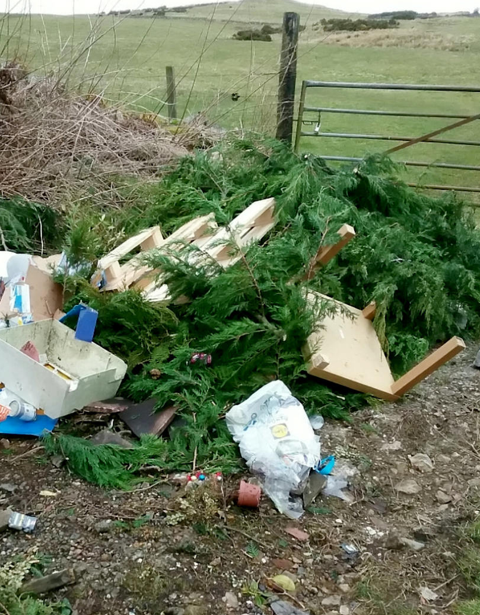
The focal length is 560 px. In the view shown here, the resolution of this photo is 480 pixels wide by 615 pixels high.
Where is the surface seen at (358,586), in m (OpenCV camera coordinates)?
(0.41, 0.98, 2.00)

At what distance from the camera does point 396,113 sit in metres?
7.34

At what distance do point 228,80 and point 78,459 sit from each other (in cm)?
537

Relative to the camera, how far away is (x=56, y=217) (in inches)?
176

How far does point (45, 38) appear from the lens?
18.0 feet

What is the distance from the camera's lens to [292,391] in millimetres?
2884

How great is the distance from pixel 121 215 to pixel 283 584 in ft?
11.2

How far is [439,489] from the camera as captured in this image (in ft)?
8.36

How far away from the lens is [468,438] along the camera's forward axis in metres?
2.89

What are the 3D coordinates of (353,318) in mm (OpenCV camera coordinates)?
(650, 63, 3257)

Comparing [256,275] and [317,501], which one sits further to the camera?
[256,275]

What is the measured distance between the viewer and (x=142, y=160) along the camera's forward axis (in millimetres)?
5921

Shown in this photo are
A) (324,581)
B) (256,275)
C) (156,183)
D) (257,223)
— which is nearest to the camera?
(324,581)

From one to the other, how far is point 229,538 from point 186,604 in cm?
34

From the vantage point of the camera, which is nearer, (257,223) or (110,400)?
(110,400)

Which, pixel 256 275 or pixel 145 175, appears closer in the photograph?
pixel 256 275

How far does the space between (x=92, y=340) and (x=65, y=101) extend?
3.79m

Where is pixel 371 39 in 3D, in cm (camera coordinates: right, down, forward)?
(309, -629, 1325)

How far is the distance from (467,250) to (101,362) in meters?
2.79

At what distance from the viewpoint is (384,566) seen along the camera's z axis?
6.93 feet

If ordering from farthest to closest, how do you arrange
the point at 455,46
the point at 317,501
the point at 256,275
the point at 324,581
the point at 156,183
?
the point at 455,46 > the point at 156,183 > the point at 256,275 > the point at 317,501 > the point at 324,581

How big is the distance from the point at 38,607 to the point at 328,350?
5.99 feet

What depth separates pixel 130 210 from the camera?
186 inches
